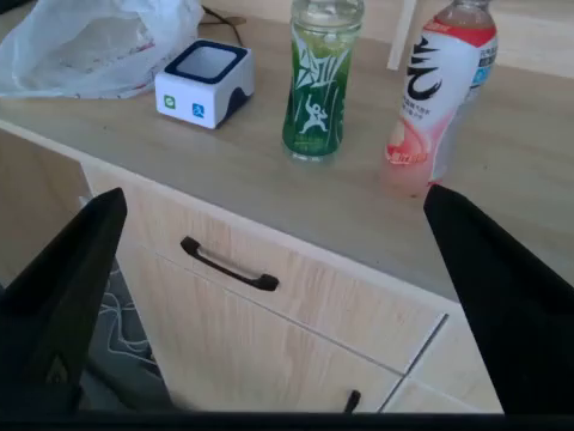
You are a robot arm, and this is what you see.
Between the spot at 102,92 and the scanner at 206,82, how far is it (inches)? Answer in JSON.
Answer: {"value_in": 6.8}
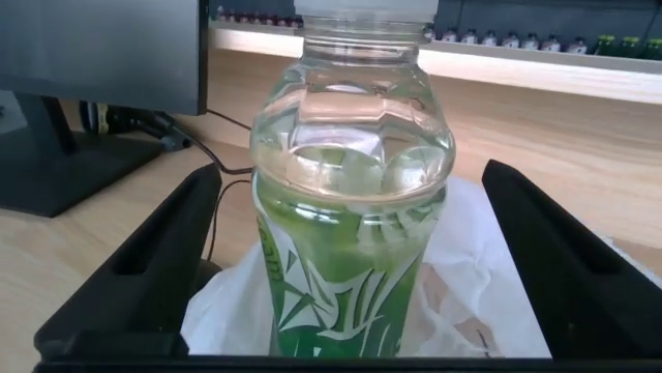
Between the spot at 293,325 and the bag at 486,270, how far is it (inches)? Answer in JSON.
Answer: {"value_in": 7.0}
